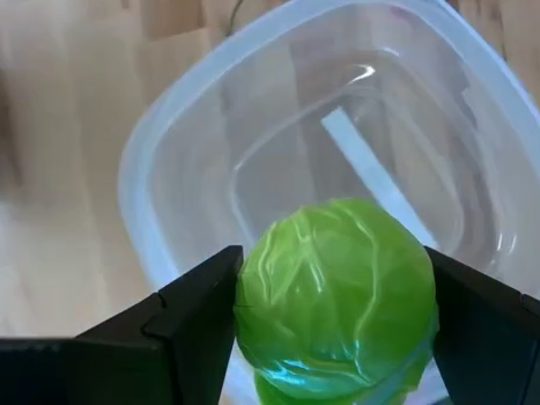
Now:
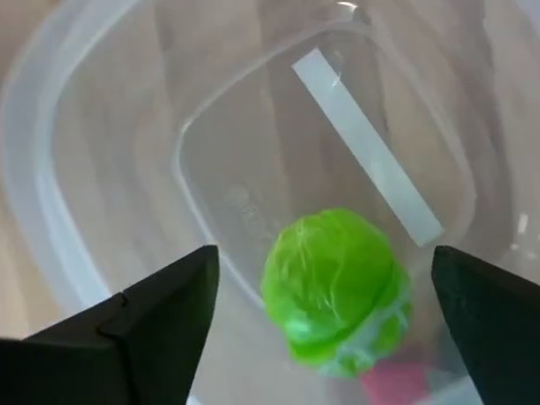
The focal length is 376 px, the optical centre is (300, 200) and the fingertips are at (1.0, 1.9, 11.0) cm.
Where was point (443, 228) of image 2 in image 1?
[439, 244]
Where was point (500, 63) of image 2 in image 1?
[481, 126]
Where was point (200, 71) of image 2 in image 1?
[250, 125]
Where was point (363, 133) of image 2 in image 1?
[375, 171]
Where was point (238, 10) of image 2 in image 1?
[280, 82]
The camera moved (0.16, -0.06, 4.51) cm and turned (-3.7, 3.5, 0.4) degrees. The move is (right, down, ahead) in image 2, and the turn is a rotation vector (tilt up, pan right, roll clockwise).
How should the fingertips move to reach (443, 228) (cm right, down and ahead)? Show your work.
Match in image 1: (439, 244)
Lens distortion: small
With the camera's turn undone = (439, 244) rotated by (3.7, -3.5, -0.4) degrees = (413, 218)
Parallax in x = 413 - 443 = -30 px
Pixels from centre = 413 - 300 = 113 px
Depth = (focal length * move right - pixels from centre * move ahead) / parallax = (376 * 0.16 - 113 * 4.51) / (-30) = (60.16 - 509.63) / (-30) = -449.47 / (-30) = 15.0 cm
Right of the camera = (x - centre x) * depth / focal length = (443 - 300) * 15.0 / 376 = 5.7 cm
Down from the camera = (y - centre y) * depth / focal length = (228 - 200) * 15.0 / 376 = 1.1 cm
From the fingertips = (right, down, depth) - fingertips = (5.7, 1.1, 15.0) - (1.0, 1.9, 11.0) = (4.7, -0.8, 4.0) cm
Between the fingers? no
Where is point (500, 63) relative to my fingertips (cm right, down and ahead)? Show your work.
Match in image 1: (481, 126)
Lens distortion: small
With the camera's turn undone = (481, 126) rotated by (3.7, -3.5, -0.4) degrees = (455, 102)
Parallax in x = 455 - 500 = -45 px
Pixels from centre = 455 - 300 = 155 px
Depth = (focal length * move right - pixels from centre * move ahead) / parallax = (376 * 0.16 - 155 * 4.51) / (-45) = (60.16 - 699.05) / (-45) = -638.89 / (-45) = 14.2 cm
Right of the camera = (x - centre x) * depth / focal length = (500 - 300) * 14.2 / 376 = 7.6 cm
Down from the camera = (y - centre y) * depth / focal length = (63 - 200) * 14.2 / 376 = -5.2 cm
From the fingertips = (right, down, depth) - fingertips = (7.6, -5.2, 14.2) - (1.0, 1.9, 11.0) = (6.6, -7.1, 3.2) cm
Between the fingers? no
